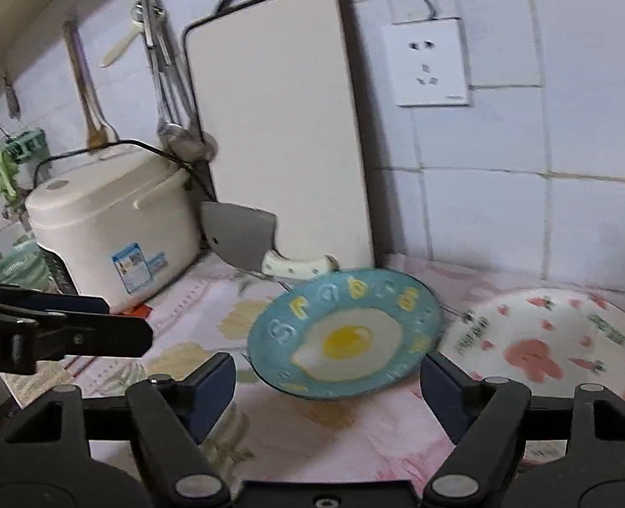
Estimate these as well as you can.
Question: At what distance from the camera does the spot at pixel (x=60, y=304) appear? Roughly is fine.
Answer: 23 centimeters

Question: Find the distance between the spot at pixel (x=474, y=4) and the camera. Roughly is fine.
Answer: 35 centimeters

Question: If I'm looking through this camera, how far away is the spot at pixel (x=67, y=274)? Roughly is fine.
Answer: 57 centimeters

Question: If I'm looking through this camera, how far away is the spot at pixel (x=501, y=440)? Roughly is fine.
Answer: 7 centimeters

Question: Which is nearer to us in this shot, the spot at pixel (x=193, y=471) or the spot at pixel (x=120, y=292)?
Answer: The spot at pixel (x=193, y=471)

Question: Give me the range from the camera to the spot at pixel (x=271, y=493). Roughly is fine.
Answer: 6 centimeters

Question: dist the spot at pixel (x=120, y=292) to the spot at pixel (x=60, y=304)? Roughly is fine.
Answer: 38 centimeters

